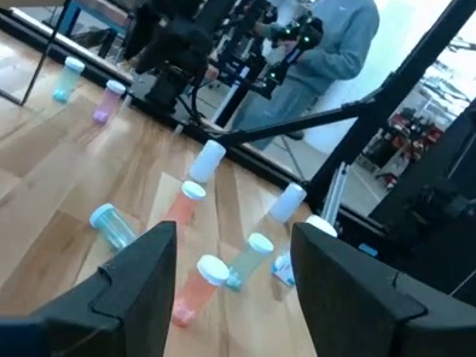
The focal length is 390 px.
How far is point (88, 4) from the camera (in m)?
1.664
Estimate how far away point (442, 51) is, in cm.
67.1
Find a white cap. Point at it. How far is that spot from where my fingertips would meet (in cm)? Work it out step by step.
Where the fingertips would meet: at (241, 241), depth ~ 11.0 cm
White cap: at (212, 268), depth ~ 31.2 cm
Forward = object depth - fingertip depth = 31.2 - 11.0 = 20.2 cm
Right of the fingertips ~ -0.5 cm
Down from the fingertips ~ 5.7 cm
Distance = sqrt(forward**2 + right**2 + down**2) = sqrt(20.2**2 + (-0.5)**2 + 5.7**2) = 21.0 cm
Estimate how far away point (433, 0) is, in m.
3.577
